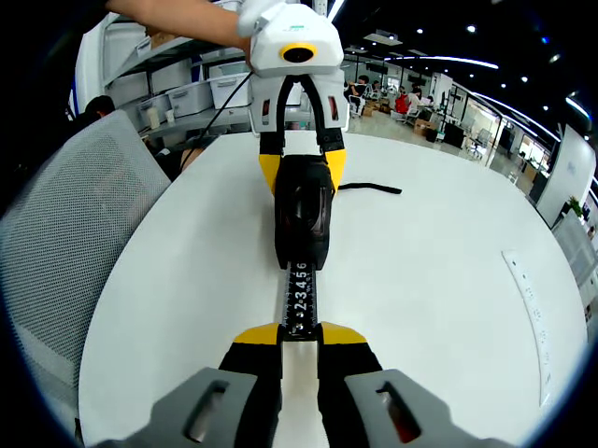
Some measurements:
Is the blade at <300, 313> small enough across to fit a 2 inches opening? Yes
